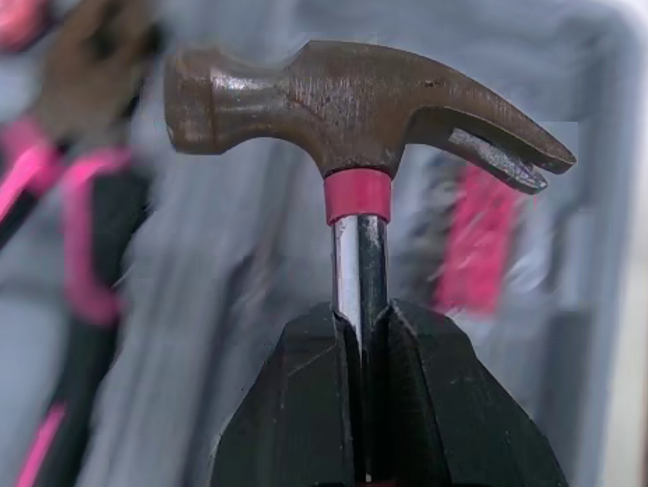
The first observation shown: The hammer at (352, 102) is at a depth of 10.0 centimeters.
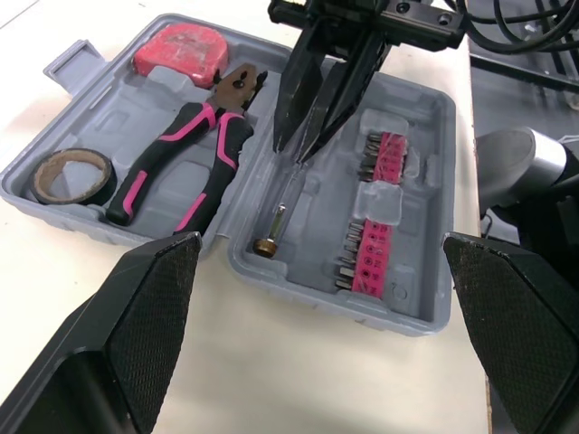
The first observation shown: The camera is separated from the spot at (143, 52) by 15.7 centimeters.
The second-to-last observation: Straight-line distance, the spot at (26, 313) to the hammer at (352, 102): 10.2 centimeters.
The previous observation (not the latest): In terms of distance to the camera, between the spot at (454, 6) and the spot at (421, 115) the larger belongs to the spot at (454, 6).
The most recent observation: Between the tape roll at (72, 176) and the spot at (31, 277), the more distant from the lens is the tape roll at (72, 176).
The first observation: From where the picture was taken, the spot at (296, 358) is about 7.3 centimeters away.
